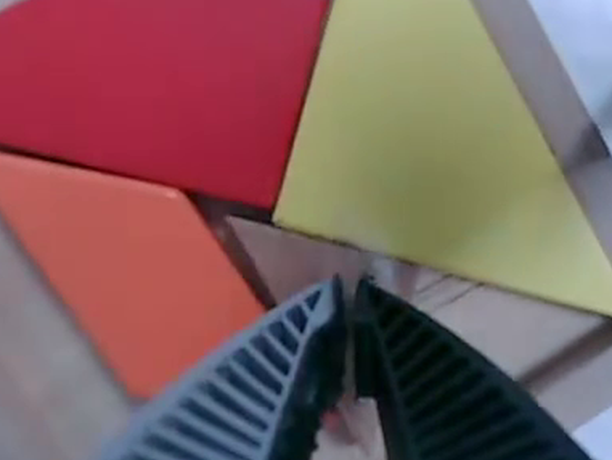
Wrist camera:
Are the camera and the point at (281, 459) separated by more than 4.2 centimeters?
yes
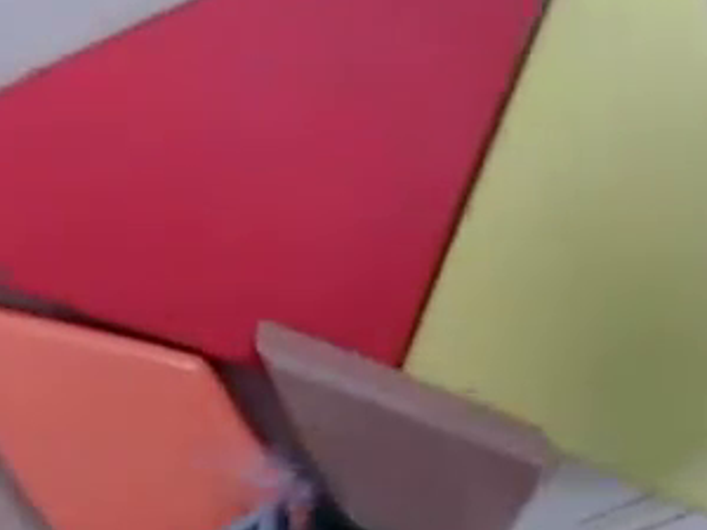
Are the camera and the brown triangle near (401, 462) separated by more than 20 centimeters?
no
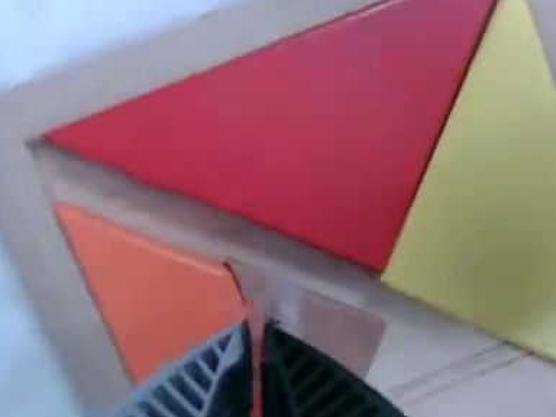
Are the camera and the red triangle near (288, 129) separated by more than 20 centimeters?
no
